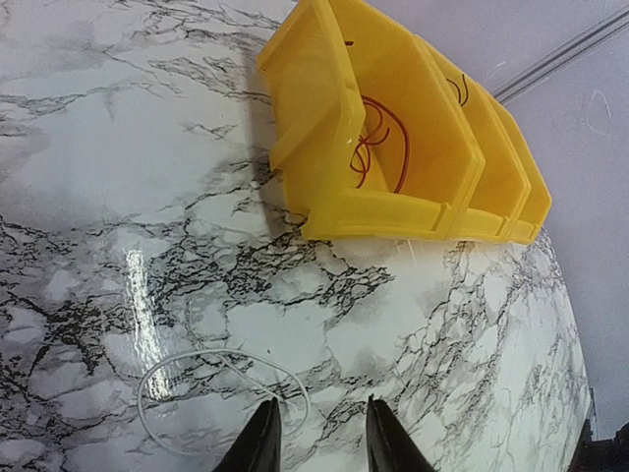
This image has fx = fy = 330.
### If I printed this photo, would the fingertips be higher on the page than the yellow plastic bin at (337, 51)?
No.

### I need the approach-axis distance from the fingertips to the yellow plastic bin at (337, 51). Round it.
That'd be 11cm.

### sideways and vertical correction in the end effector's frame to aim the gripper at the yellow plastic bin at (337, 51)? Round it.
The gripper should go 1cm to the right and 11cm up.

